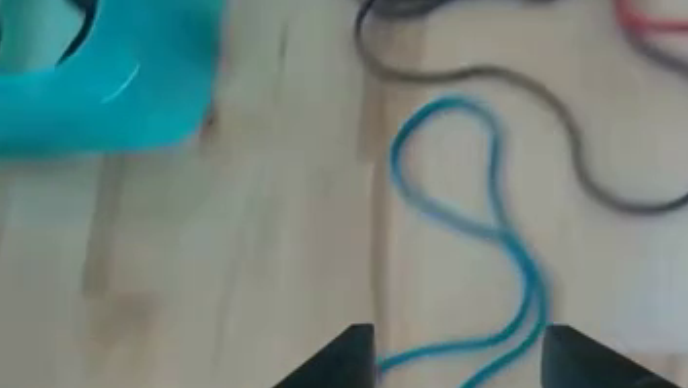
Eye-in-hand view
- closest between the spot at pixel (425, 326) and the spot at pixel (191, 80): The spot at pixel (425, 326).
- closest between the spot at pixel (490, 28) and the spot at pixel (536, 373): The spot at pixel (536, 373).
- the spot at pixel (416, 125) distance from viewpoint: 21.7 cm.
- the spot at pixel (305, 279) observed depth: 21.4 cm.
- the spot at pixel (449, 219) camera depth: 20.2 cm.
- real distance the spot at pixel (191, 80) to the spot at pixel (425, 326): 12.4 cm.
